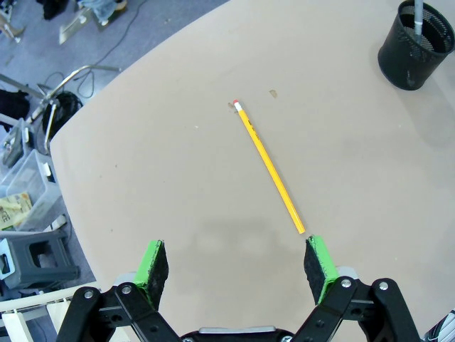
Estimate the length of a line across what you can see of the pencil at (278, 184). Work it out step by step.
Physical size ≈ 18.5 cm
Edges: (236, 100), (303, 233)
Size in pixels = sqrt((303 - 236)^2 + (233 - 100)^2) = 149 px
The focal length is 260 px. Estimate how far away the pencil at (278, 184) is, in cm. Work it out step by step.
Distance = focal length * physical size / size in pixels = 260 * 18.5 / 149 = 32.3 cm
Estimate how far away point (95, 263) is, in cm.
35.2
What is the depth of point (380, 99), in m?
0.29
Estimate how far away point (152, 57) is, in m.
0.38
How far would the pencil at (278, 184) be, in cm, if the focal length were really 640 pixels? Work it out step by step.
Distance = focal length * physical size / size in pixels = 640 * 18.5 / 149 = 79.5 cm
